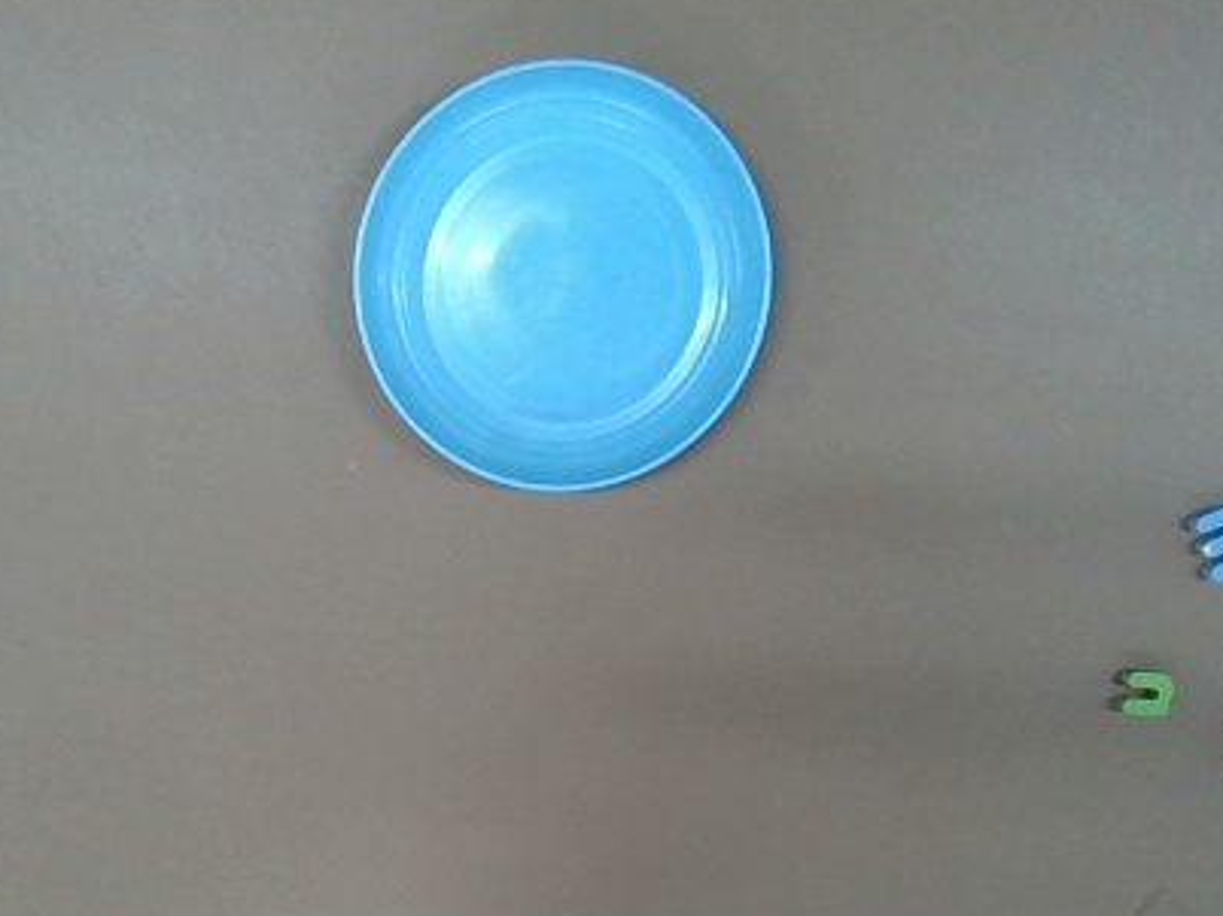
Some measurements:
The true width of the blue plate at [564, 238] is 201 millimetres.
